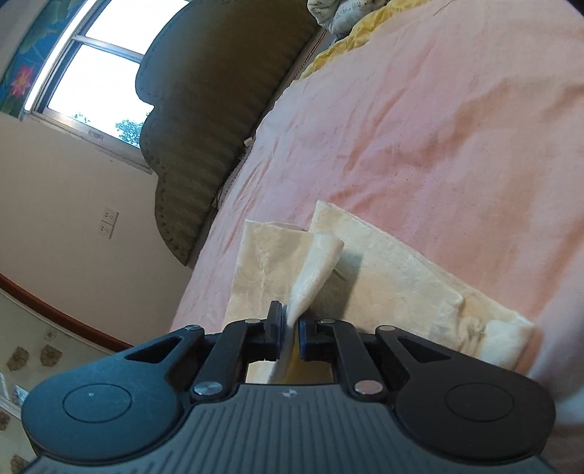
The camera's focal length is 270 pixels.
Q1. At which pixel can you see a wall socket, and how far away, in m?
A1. (110, 219), 1.30 meters

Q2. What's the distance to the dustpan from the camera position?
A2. dustpan not visible

